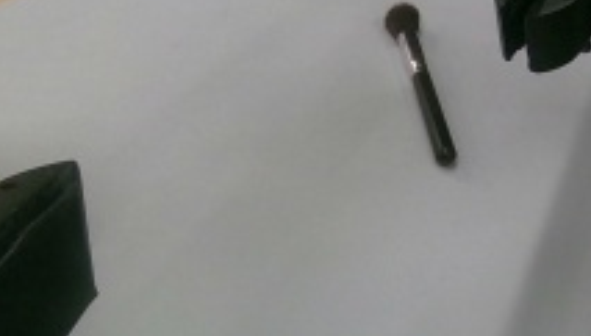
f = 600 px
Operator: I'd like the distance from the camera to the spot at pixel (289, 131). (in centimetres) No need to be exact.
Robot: roughly 34 centimetres
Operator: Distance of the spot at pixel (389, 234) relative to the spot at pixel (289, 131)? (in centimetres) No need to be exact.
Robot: roughly 9 centimetres
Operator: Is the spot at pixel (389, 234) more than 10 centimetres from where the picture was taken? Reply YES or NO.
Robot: YES
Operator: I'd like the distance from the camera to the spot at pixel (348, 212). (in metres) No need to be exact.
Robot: roughly 0.30 metres
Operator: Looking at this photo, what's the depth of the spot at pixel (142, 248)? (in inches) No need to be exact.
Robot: roughly 11 inches
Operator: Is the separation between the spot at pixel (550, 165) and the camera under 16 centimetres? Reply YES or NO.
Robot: NO
